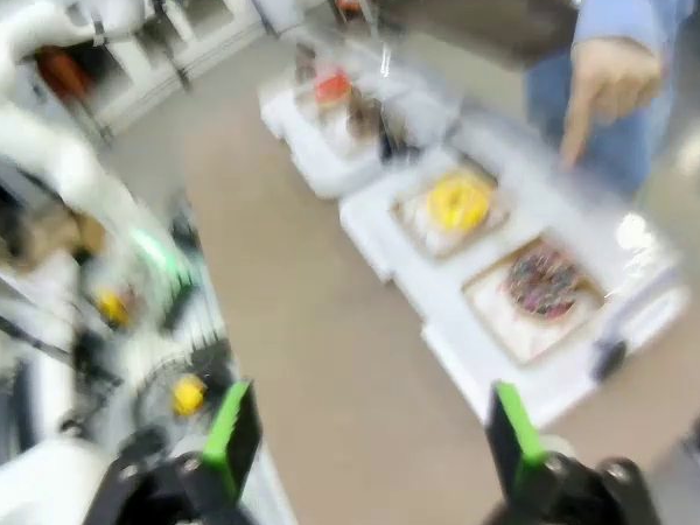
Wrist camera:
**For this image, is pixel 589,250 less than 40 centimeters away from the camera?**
nope

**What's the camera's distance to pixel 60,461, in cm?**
Pixel 60,461 sits about 34.2 centimeters away.

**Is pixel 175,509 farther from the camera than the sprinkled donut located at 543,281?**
nope

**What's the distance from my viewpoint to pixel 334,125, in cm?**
85.1 centimeters, roughly.

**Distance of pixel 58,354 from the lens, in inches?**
Approximately 24.7 inches.

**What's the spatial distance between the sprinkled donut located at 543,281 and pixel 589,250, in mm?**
Close to 89 millimeters.

